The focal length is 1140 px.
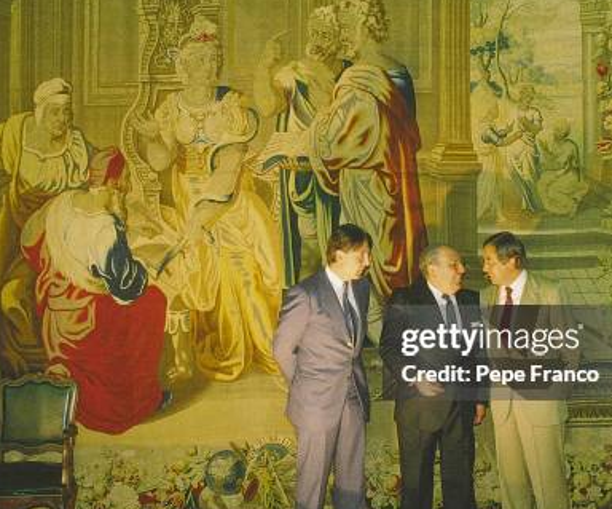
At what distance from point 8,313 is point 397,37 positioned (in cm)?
303

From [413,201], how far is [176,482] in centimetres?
231

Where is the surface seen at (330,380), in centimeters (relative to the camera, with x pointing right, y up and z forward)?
(13, -68, 619)

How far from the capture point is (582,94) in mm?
7106

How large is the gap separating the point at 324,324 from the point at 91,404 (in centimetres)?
190

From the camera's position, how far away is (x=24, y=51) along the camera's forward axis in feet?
23.8

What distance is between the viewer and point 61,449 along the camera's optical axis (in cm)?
712

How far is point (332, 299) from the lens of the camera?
624 cm

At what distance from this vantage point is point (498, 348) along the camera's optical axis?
672 centimetres

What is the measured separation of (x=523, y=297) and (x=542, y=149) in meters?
1.04

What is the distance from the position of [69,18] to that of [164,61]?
0.67m

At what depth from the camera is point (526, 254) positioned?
7150mm

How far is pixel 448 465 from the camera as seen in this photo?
6.49 metres

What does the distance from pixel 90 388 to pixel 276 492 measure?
135cm

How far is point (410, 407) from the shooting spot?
6451 millimetres

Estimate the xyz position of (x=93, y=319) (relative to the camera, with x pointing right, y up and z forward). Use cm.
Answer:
(-135, -42, 729)

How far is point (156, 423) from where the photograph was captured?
23.9 ft

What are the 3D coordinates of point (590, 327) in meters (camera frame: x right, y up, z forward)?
(1.77, -0.45, 7.15)
